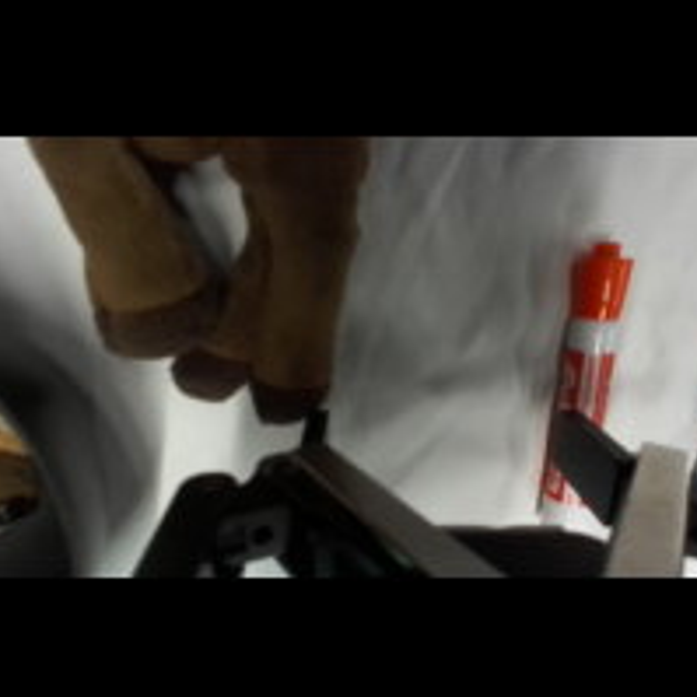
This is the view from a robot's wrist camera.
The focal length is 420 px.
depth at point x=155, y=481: 17.5 cm
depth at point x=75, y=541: 11.5 cm
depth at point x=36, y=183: 15.1 cm
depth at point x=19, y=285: 15.7 cm
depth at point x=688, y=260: 17.2 cm
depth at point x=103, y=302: 12.9 cm
